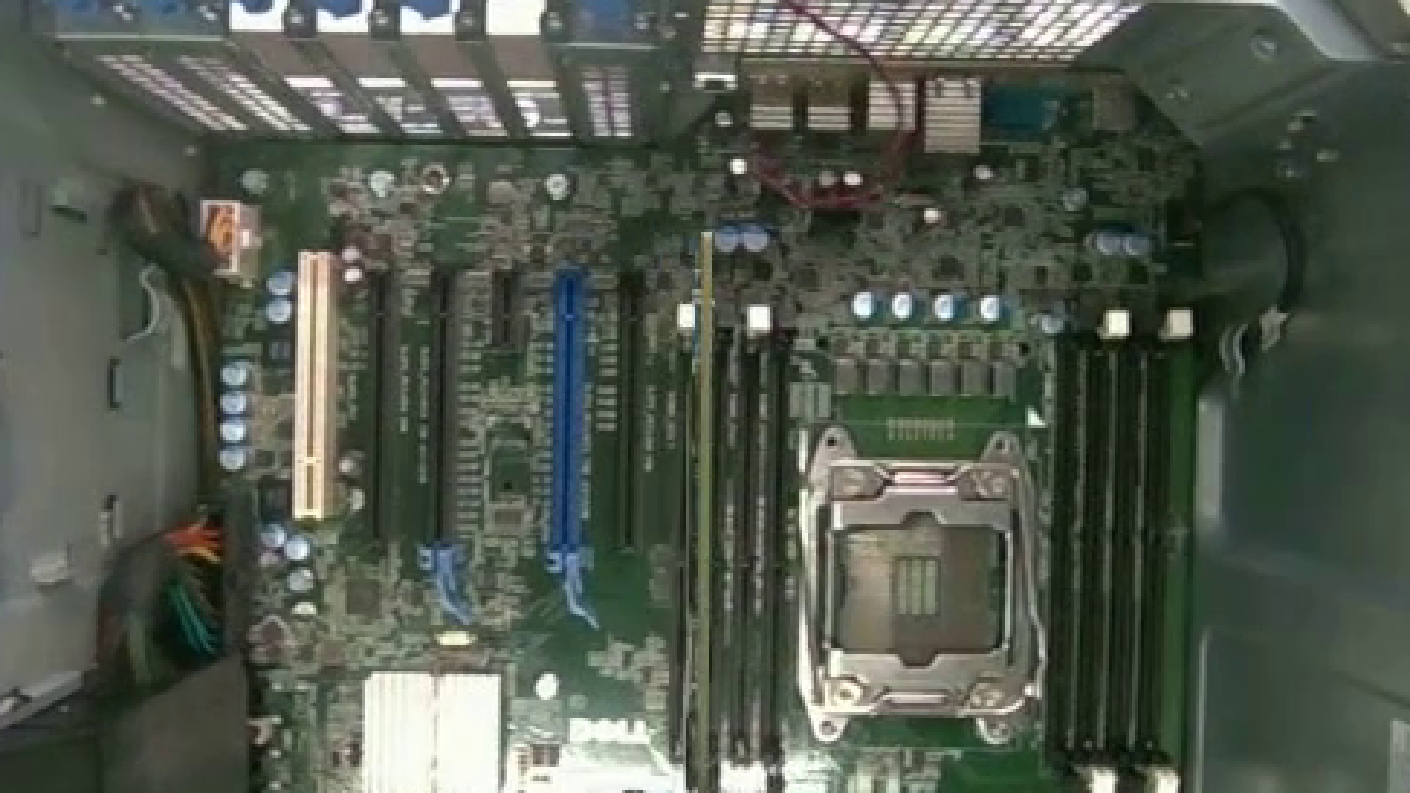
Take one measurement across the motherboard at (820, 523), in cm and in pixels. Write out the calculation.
Real size ≈ 30.7 cm
Edge pixels: (259, 529), (1185, 520)
Size in the image = √((1185 - 259)² + (529 - 520)²) = 926 px
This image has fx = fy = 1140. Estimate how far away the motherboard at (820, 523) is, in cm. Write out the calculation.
Distance from the camera = focal length · real size / size in the image = 1140 · 30.7 / 926 = 37.8 cm
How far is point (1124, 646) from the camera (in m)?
0.377
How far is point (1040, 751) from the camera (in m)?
0.379
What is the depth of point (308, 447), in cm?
36.7
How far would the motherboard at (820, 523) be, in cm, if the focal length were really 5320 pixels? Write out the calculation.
Distance from the camera = focal length · real size / size in the image = 5320 · 30.7 / 926 = 176.4 cm
